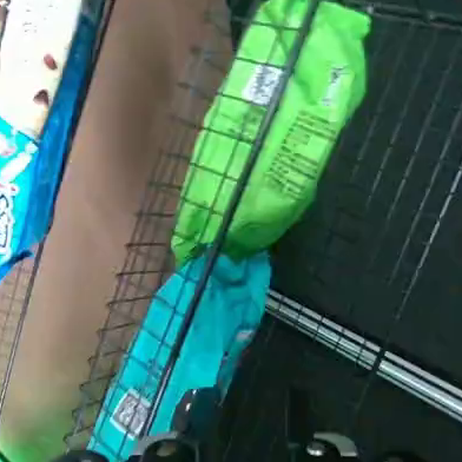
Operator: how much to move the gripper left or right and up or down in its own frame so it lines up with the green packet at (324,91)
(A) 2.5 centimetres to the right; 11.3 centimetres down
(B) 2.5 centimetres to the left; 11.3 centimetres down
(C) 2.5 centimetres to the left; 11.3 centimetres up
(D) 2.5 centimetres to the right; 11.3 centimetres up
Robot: (D) 2.5 centimetres to the right; 11.3 centimetres up
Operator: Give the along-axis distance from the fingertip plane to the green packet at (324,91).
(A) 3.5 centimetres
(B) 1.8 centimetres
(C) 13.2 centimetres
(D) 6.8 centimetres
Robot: (A) 3.5 centimetres
